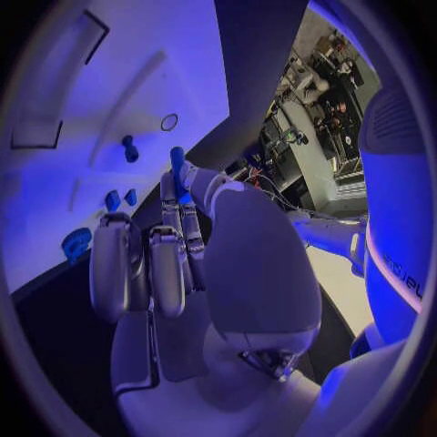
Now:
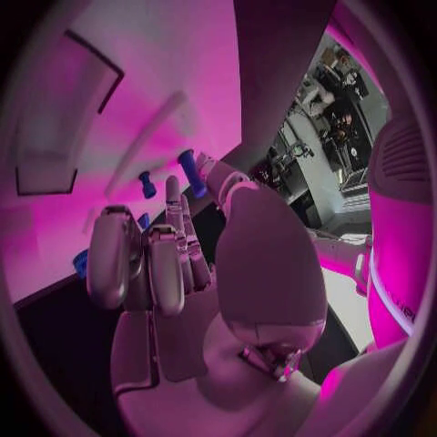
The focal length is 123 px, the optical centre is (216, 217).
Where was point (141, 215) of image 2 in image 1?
[128, 191]
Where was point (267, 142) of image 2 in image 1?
[257, 120]
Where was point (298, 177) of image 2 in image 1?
[291, 163]
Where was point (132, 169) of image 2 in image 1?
[116, 131]
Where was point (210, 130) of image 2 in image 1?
[195, 96]
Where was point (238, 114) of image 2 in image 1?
[224, 81]
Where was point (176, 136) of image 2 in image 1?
[160, 97]
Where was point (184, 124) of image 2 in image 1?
[168, 85]
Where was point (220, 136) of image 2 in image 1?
[207, 104]
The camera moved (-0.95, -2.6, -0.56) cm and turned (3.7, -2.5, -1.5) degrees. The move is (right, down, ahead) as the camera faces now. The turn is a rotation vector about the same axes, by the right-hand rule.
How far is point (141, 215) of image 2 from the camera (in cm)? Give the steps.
In image 1: (128, 191)
Lens distortion: too large to triangulate
Depth by eye ≈ 18.9 cm
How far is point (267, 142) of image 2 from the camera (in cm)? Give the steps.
In image 1: (257, 120)
Lens distortion: too large to triangulate
Depth by eye ≈ 32.9 cm
